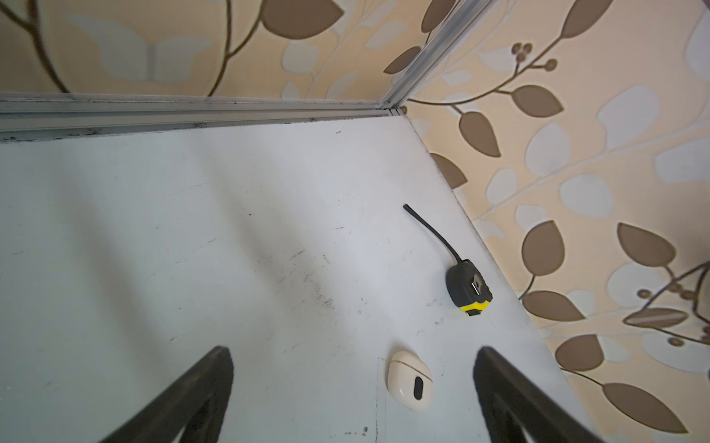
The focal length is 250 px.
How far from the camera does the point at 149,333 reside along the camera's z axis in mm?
161

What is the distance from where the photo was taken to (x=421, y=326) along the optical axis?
1.032ft

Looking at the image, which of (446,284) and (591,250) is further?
(591,250)

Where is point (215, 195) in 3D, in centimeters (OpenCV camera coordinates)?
(-12.5, -2.2, 22.4)

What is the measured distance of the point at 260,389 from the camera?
0.186 metres

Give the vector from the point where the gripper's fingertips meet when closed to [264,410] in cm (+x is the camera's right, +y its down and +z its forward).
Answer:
(-6.6, 8.0, 8.7)

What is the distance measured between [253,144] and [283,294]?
15.4 centimetres

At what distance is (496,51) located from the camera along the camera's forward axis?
0.449m

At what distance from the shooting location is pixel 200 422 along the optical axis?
80 mm

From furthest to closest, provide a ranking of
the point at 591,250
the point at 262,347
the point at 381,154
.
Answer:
1. the point at 591,250
2. the point at 381,154
3. the point at 262,347

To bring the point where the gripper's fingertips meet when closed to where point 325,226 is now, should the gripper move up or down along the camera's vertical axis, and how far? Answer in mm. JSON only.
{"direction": "up", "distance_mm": 44}

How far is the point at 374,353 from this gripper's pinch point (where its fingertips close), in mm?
181

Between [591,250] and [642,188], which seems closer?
[642,188]

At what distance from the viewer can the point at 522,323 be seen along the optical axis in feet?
1.612

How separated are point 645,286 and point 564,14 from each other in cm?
44.3

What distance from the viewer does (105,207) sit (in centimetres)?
17.4

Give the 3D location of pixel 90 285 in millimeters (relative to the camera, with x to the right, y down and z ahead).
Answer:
(-164, 38, 154)

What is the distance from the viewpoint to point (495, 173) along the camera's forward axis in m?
0.512

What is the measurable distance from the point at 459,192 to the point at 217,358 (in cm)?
56.7

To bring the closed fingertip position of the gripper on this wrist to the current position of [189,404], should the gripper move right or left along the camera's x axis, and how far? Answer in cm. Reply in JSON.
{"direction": "left", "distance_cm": 4.8}

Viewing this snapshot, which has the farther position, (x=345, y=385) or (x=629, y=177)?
(x=629, y=177)

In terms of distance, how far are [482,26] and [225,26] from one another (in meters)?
0.440

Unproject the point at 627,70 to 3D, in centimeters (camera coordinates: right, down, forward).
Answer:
(40.5, -20.9, 36.7)

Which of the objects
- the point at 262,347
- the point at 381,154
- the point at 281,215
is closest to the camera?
the point at 262,347

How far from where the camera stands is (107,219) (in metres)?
0.172

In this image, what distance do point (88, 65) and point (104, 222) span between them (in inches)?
5.52

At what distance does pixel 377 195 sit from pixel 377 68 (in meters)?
0.254
